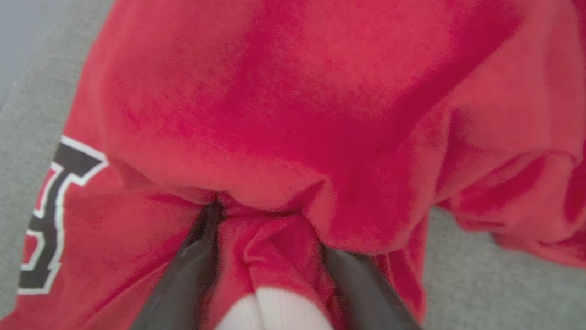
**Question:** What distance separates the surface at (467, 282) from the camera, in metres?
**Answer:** 0.078 m.

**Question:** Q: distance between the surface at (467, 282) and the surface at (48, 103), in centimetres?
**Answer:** 14.0 cm.

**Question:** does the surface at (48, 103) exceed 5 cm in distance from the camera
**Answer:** Yes.

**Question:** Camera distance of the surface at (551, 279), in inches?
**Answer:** 3.2 in.

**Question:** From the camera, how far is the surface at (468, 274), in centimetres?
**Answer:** 7.9 cm.

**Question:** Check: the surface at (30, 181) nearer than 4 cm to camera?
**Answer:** No.

